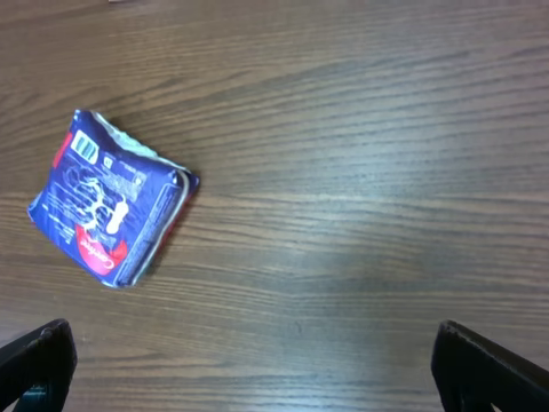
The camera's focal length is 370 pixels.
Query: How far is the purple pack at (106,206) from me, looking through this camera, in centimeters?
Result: 33.5 cm or so.
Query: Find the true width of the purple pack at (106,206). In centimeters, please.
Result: About 12.9 cm across.
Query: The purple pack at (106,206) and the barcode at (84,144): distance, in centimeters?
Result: I get 6.2 cm.
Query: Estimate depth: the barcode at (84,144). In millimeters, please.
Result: About 341 mm.
